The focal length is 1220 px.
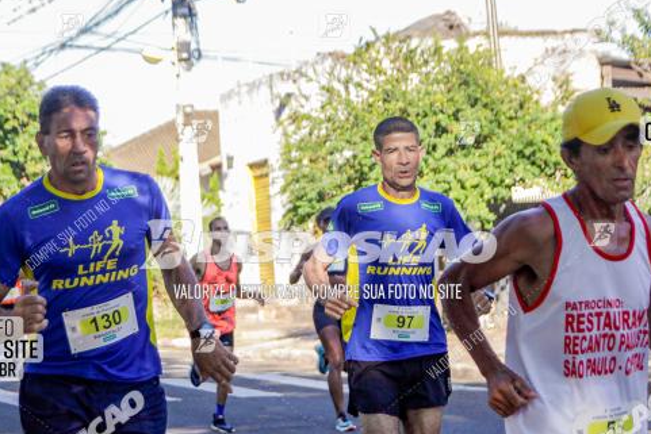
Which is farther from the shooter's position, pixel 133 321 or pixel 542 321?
pixel 133 321

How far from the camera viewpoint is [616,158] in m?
3.91

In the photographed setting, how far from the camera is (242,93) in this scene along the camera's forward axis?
34.6 metres

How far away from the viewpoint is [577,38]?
30.1 m

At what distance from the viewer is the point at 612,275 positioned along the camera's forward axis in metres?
3.91

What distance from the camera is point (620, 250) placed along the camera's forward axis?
3.96 meters

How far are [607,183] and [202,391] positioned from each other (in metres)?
12.5

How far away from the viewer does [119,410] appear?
4.61 m

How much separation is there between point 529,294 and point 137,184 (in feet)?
5.60

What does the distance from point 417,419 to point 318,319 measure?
6.35 m

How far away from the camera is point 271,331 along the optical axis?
2675 centimetres

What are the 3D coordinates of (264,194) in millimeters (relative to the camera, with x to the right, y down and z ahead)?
(-1690, -635, 34074)

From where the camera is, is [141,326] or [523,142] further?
[523,142]

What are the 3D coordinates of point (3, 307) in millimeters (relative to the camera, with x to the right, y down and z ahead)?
(-1227, 346, 4662)

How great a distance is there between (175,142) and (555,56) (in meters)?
21.2

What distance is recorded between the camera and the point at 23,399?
4.66 m

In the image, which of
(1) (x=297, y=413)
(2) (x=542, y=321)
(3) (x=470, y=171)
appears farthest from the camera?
(3) (x=470, y=171)

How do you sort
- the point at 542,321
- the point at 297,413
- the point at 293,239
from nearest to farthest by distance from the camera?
the point at 542,321 → the point at 297,413 → the point at 293,239

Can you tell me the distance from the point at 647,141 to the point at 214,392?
625 centimetres

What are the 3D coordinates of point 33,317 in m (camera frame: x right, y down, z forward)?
(-1.05, 0.36, 4.40)

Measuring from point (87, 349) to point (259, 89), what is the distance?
2932cm

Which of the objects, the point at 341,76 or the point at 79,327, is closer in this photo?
the point at 79,327

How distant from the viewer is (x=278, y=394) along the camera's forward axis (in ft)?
50.3
